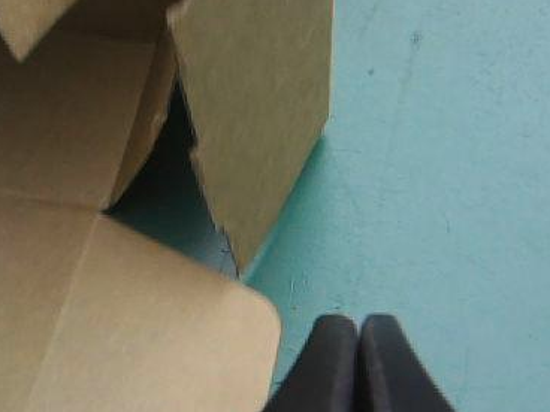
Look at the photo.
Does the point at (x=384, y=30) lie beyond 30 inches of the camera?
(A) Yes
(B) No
B

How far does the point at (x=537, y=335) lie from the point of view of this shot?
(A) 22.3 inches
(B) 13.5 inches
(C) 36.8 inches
B

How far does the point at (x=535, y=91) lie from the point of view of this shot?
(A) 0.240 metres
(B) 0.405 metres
B

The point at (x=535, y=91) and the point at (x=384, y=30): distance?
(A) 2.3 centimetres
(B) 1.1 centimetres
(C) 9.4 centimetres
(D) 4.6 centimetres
C

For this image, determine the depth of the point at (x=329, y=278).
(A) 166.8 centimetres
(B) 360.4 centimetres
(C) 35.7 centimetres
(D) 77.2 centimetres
C

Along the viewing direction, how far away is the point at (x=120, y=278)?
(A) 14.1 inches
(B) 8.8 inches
A

